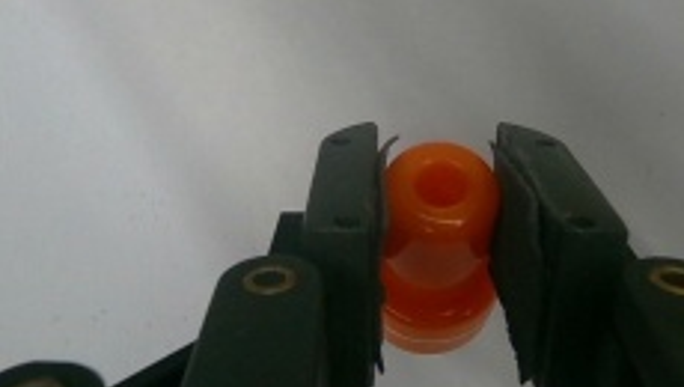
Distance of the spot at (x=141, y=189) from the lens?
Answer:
The range from the camera to the spot at (x=141, y=189) is 16 cm.
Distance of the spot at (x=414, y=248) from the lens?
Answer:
The range from the camera to the spot at (x=414, y=248) is 10 cm.
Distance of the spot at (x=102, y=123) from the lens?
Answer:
The range from the camera to the spot at (x=102, y=123) is 16 cm.
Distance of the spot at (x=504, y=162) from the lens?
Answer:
The range from the camera to the spot at (x=504, y=162) is 10 cm.
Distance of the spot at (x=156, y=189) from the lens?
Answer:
The range from the camera to the spot at (x=156, y=189) is 16 cm.
